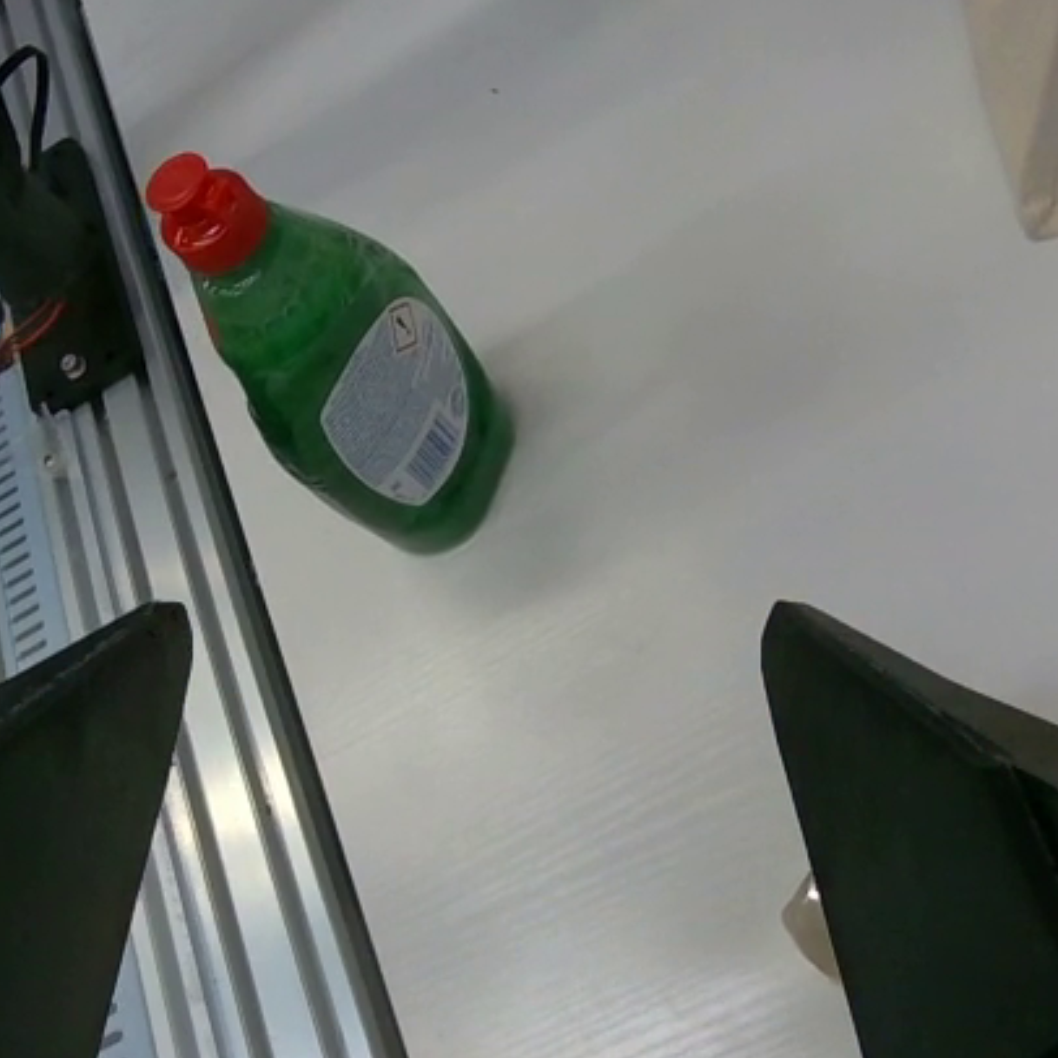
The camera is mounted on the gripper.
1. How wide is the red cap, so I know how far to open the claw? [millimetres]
35 mm.
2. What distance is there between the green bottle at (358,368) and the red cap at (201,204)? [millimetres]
81 mm.
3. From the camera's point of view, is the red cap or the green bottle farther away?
The green bottle.
